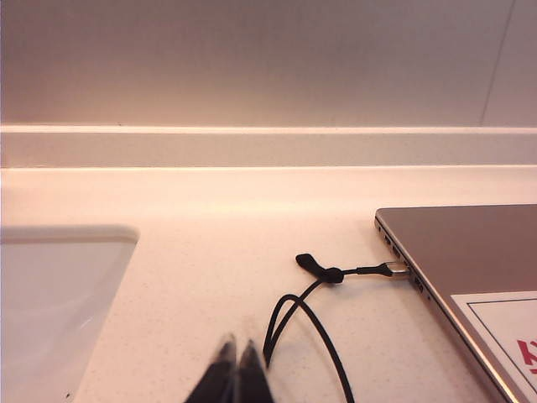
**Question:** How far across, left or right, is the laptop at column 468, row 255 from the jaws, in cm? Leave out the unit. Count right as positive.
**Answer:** 16.1

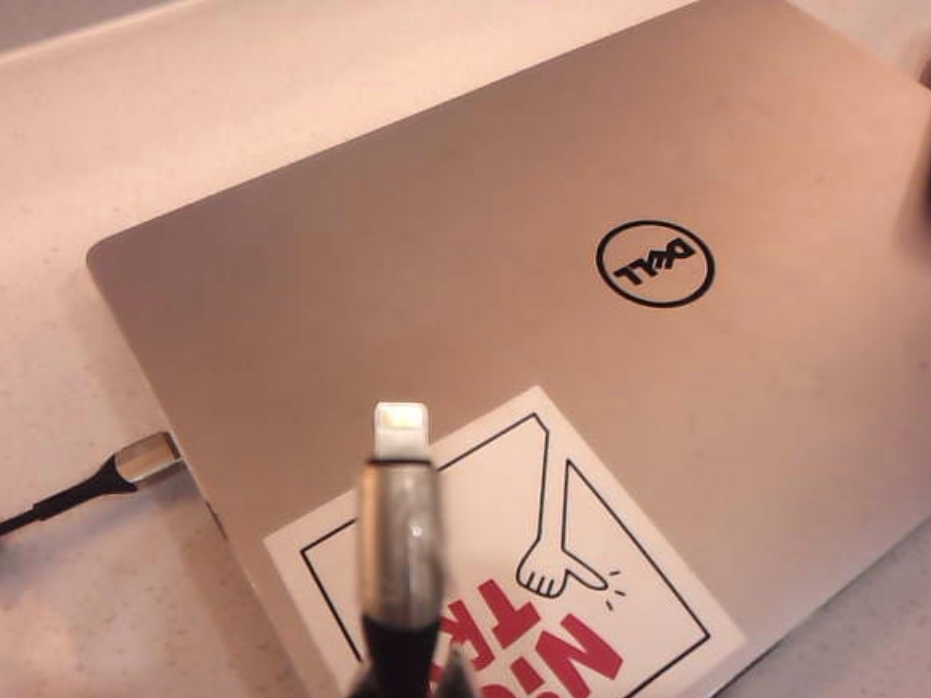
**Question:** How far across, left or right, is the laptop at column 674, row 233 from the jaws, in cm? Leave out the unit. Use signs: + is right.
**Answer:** 7.4

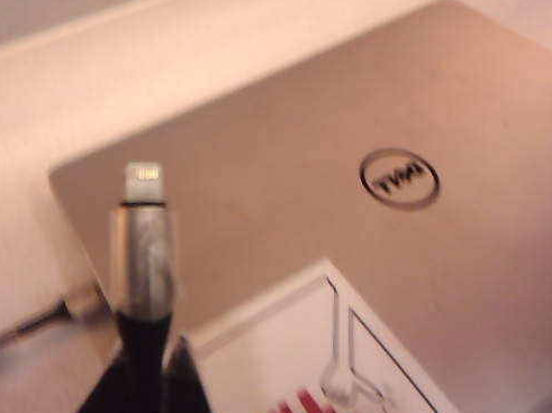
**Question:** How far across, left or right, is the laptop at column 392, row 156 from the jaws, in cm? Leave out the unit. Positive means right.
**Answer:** 11.2

